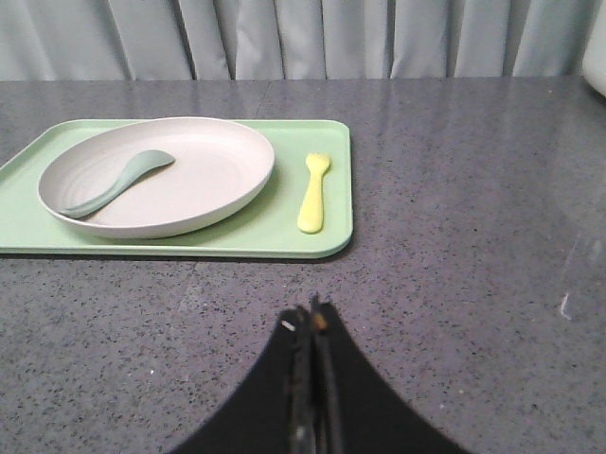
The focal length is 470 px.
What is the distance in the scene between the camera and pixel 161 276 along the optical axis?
37.4cm

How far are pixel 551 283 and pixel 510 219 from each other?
0.083 m

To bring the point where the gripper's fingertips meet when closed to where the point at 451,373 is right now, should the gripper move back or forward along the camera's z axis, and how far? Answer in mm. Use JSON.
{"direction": "forward", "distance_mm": 172}

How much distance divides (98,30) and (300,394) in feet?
2.681

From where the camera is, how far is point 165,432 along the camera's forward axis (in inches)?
10.39

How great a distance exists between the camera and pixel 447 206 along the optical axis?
44.0cm

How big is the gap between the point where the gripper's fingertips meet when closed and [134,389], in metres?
0.214

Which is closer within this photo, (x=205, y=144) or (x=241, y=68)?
(x=205, y=144)

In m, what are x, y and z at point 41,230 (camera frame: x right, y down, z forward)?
(-0.235, 0.013, 0.428)

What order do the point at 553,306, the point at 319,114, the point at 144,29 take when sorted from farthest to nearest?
the point at 144,29
the point at 319,114
the point at 553,306

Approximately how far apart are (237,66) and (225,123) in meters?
0.262

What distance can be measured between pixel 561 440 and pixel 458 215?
0.701 feet

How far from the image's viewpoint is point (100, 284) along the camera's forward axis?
1.211 ft

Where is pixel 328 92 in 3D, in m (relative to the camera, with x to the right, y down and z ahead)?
(0.043, -0.189, 0.711)

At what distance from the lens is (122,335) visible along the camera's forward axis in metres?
0.324

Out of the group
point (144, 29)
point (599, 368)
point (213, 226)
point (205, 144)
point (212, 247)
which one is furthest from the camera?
point (144, 29)

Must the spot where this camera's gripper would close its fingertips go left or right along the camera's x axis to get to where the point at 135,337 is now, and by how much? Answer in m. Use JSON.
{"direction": "left", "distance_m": 0.116}

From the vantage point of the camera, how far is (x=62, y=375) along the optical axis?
299 millimetres

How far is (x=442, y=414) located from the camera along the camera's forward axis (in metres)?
0.266

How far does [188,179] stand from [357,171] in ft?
0.592

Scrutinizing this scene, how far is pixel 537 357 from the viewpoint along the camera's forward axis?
296 mm

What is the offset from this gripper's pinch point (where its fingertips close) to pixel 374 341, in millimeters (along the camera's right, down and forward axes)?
(47, 52, 194)

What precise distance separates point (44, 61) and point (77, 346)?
2.121ft

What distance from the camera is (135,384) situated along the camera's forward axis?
0.291 meters

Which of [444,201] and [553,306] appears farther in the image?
[444,201]

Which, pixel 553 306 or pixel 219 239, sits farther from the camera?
pixel 219 239

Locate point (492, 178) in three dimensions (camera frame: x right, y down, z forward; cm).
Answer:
(19.7, -3.9, 48.0)
